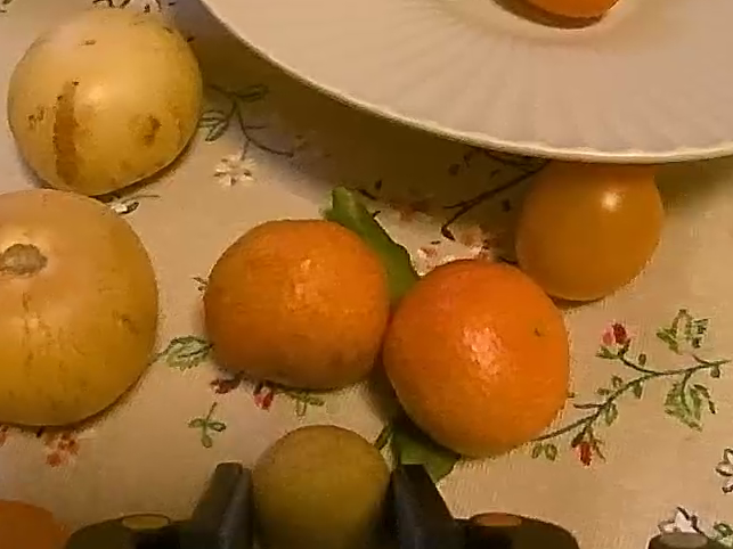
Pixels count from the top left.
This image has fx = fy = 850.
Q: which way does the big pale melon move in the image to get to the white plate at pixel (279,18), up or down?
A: up
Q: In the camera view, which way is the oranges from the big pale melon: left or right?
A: right
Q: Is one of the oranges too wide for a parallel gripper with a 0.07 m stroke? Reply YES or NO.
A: NO
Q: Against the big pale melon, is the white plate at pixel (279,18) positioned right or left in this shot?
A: right
